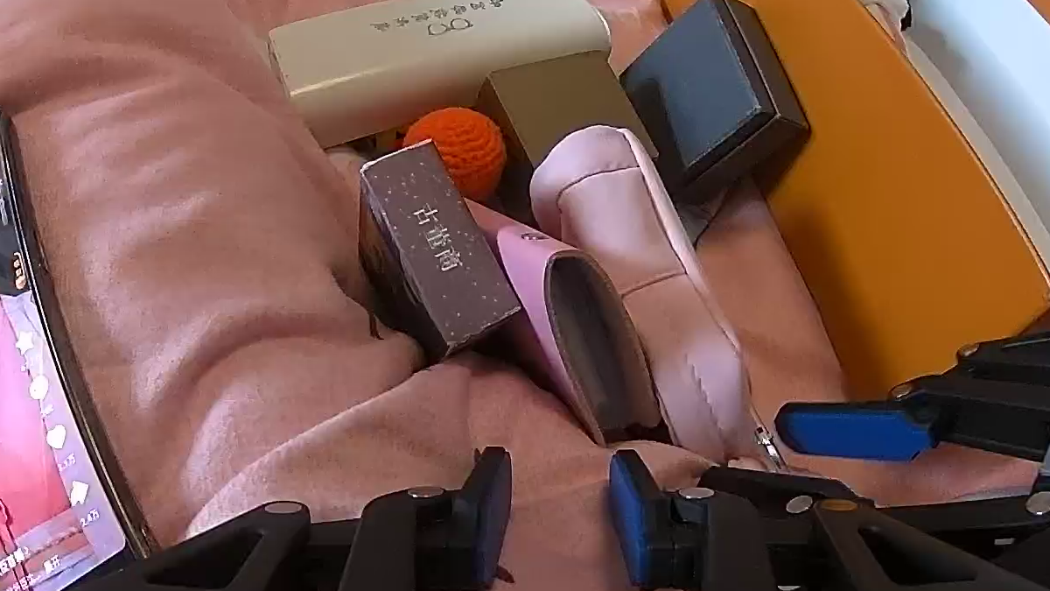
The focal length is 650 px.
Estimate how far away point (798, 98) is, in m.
0.263
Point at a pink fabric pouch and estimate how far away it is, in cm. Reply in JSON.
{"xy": [577, 341], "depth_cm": 17.8}
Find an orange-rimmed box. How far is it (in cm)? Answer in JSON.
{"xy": [981, 183], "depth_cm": 17.3}
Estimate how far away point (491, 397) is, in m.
0.177
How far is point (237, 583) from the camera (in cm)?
7.0
